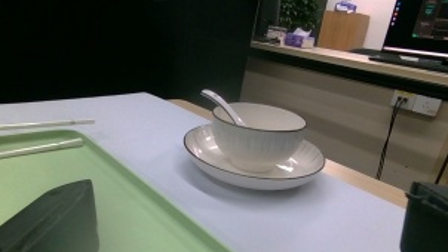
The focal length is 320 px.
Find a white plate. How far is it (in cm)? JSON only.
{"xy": [273, 181], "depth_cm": 34.4}
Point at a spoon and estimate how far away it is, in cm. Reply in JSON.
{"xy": [209, 94], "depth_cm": 41.9}
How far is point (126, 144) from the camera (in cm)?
45.5
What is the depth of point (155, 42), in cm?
98.5
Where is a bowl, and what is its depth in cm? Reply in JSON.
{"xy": [257, 144], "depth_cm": 35.3}
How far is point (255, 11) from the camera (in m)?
1.311
